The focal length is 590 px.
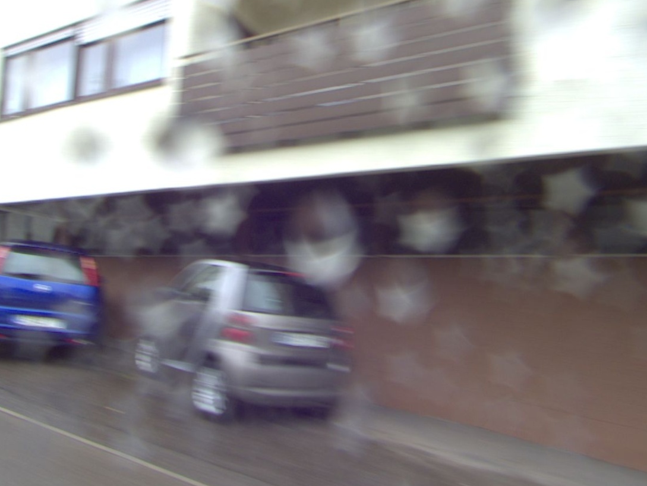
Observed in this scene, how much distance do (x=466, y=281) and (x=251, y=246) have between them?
10.6 ft

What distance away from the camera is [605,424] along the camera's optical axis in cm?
642

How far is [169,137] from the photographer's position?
750 centimetres

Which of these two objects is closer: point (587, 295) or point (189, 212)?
point (587, 295)

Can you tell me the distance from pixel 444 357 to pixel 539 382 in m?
1.06

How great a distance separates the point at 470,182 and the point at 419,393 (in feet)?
8.37

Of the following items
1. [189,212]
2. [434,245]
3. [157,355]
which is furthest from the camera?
[189,212]

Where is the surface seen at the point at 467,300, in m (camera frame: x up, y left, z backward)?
(-0.66, -1.71, -7.26)

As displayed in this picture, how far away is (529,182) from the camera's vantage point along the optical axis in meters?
7.10

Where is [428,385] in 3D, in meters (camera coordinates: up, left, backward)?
(-1.67, -1.27, -7.29)

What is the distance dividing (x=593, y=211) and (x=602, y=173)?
458 mm

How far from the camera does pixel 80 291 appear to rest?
6.91 metres

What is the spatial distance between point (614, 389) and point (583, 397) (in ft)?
1.00

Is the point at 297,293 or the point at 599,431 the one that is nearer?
the point at 297,293

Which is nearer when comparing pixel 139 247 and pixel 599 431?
pixel 599 431

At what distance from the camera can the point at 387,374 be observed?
753cm

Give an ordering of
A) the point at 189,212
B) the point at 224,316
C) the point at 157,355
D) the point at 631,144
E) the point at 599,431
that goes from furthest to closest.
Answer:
the point at 189,212
the point at 157,355
the point at 599,431
the point at 224,316
the point at 631,144

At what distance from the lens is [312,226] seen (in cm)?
843

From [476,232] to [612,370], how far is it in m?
2.09

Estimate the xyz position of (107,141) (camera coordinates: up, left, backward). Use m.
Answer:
(1.39, 3.06, -8.06)

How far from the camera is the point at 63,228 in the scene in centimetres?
1092

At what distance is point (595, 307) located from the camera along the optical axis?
21.7 feet

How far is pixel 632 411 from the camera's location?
6.34 metres
